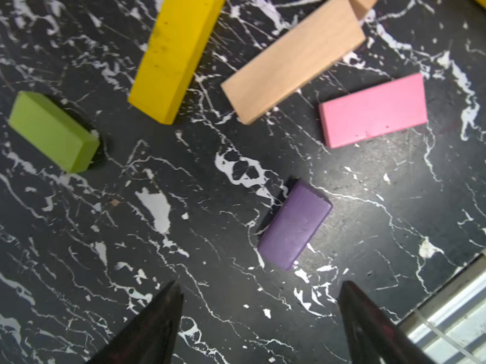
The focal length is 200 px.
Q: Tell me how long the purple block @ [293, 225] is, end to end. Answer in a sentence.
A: The length of the purple block @ [293, 225] is about 62mm.
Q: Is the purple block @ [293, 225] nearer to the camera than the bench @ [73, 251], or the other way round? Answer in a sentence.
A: Out of the bench @ [73, 251] and the purple block @ [293, 225], closest to the camera is the purple block.
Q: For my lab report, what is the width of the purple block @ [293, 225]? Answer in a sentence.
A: The real-world width of the purple block @ [293, 225] is close to 30mm.
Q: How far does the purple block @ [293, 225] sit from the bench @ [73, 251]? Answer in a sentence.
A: The distance separating the bench @ [73, 251] and the purple block @ [293, 225] is roughly 215mm.
